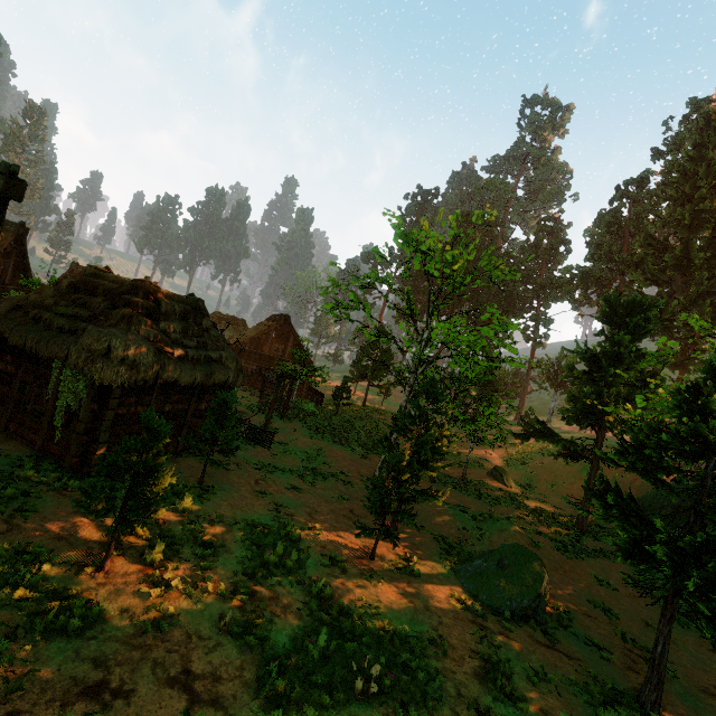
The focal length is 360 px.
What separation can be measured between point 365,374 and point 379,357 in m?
3.63

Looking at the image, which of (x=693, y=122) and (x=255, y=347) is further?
(x=693, y=122)

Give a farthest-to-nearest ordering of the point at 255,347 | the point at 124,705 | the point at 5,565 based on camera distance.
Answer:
the point at 255,347, the point at 5,565, the point at 124,705

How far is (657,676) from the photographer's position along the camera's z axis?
8.42 metres

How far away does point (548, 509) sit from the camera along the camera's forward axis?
2286 centimetres

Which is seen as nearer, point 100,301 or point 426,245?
point 100,301

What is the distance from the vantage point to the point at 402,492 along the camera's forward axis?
11586 mm

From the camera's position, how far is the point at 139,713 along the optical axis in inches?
217

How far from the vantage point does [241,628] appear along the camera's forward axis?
24.5ft

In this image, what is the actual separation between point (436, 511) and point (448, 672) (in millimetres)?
8783

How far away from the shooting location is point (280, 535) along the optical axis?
1134 cm

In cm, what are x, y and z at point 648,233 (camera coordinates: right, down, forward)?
(2841, -1221, 3503)

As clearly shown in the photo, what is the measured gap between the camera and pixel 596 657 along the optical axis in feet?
32.6

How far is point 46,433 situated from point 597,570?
2151 centimetres

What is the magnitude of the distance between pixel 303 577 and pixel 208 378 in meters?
8.49

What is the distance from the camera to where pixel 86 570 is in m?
7.78

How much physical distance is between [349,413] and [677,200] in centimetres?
3939

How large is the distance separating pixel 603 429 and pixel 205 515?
2071 cm

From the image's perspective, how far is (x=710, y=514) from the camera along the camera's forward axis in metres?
7.81

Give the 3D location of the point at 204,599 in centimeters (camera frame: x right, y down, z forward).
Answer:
(-346, 542, 805)

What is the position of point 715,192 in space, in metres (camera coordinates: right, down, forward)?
(32.98, -15.23, 33.03)

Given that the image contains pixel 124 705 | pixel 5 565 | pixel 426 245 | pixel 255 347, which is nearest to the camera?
pixel 124 705

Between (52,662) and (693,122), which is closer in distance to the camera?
(52,662)
